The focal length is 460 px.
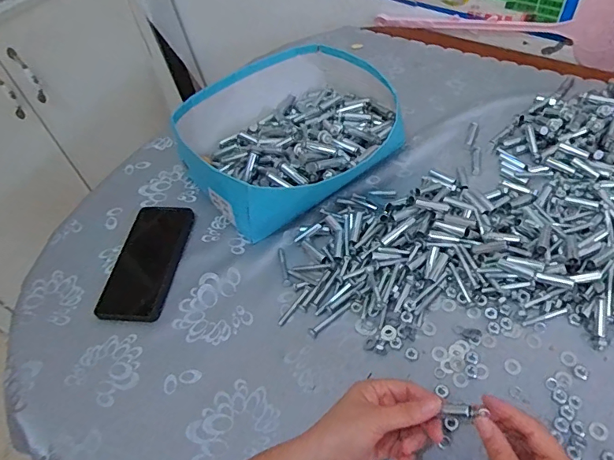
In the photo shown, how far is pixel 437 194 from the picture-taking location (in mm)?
586

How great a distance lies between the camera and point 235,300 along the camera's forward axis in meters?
0.550

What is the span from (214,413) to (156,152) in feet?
1.405

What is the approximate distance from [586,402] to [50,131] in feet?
4.158

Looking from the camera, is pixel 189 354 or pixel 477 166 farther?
pixel 477 166

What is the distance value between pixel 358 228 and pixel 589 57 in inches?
21.06

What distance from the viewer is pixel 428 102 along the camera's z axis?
0.738 metres

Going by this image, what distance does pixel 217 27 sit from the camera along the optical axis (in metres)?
1.289

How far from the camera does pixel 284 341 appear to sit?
1.670 ft

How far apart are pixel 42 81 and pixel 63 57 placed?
76 mm

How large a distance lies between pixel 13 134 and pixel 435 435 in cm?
117.4

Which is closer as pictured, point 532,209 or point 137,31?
point 532,209

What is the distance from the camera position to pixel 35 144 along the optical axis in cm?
118.8

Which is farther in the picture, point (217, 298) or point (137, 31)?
point (137, 31)

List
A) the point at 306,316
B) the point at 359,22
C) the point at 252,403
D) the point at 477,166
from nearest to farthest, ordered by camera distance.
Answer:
the point at 252,403, the point at 306,316, the point at 477,166, the point at 359,22

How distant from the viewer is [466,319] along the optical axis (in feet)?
1.627

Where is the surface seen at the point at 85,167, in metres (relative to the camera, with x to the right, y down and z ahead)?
(-0.604, -0.172, 1.305)

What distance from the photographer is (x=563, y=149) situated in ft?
1.957

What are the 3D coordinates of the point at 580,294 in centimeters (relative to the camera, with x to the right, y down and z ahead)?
(29.9, 7.0, 48.2)

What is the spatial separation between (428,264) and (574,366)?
0.181m

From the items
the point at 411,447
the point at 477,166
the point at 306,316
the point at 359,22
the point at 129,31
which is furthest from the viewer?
the point at 129,31

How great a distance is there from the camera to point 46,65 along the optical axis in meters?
1.123

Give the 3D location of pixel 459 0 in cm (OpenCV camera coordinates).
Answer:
(27.5, -41.2, 80.6)
